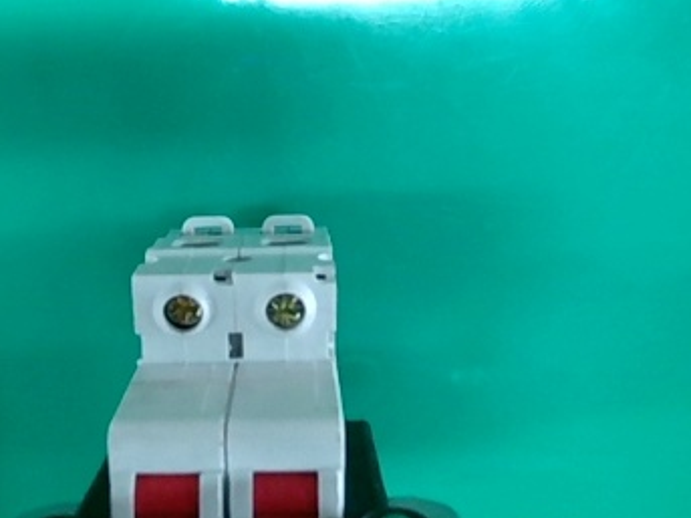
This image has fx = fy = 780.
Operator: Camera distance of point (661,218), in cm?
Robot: Around 20 centimetres.
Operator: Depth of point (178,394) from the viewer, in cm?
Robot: Around 13 centimetres.
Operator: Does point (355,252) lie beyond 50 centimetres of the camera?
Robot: No.
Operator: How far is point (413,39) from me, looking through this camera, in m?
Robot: Around 0.18 metres.
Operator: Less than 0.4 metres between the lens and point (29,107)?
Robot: Yes.
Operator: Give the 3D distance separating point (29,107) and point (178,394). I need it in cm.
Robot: Around 9 centimetres.
